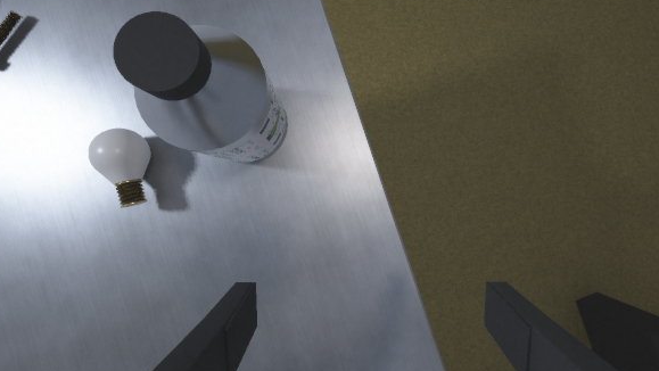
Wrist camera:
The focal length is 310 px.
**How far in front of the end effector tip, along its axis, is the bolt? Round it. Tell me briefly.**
That'd be 5 inches.

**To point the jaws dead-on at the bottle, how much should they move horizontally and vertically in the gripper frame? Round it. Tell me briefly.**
Translate 3 inches left and 4 inches up.

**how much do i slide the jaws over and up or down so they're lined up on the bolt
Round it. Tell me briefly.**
11 inches left and 6 inches up should do it.

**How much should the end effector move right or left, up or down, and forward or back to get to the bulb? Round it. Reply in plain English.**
6 inches left, 2 inches up and 3 inches forward in the hand's frame.

